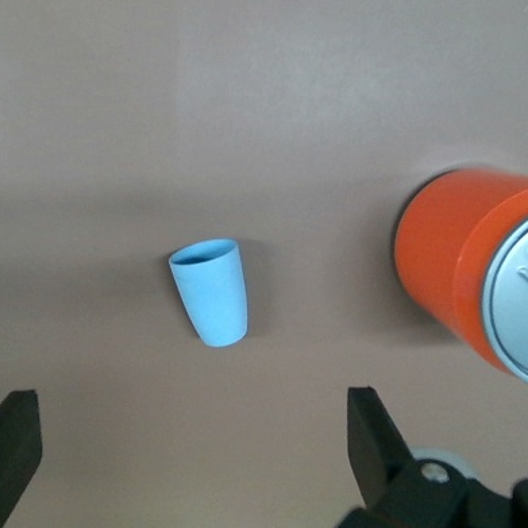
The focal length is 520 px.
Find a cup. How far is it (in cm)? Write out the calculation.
Position in the image: (205, 268)
Endpoints: (199, 242), (233, 343)
Size in pixels = √((233 - 199)² + (343 - 242)²) = 107 px
Actual size ≈ 12.2 cm
Depth = focal length · actual size / size in pixels = 520 · 12.2 / 107 = 59.3 cm
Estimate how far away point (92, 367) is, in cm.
64.0
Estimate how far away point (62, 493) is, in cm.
66.8
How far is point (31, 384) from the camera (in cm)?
64.1
